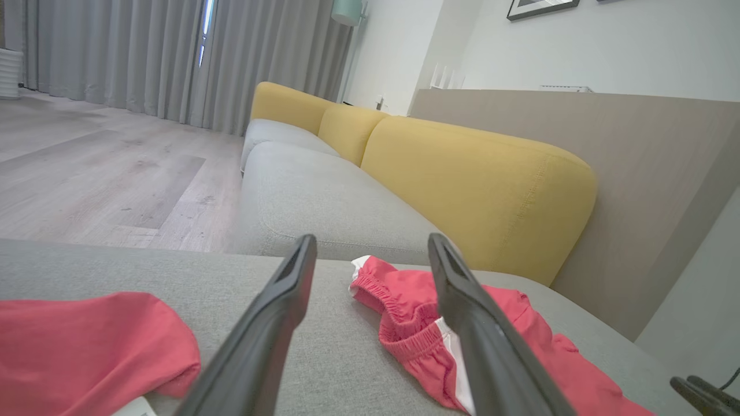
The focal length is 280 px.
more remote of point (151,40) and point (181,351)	point (151,40)
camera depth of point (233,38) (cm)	286
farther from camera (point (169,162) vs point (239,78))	point (239,78)
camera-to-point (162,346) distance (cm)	19
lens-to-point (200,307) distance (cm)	26
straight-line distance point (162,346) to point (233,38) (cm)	356
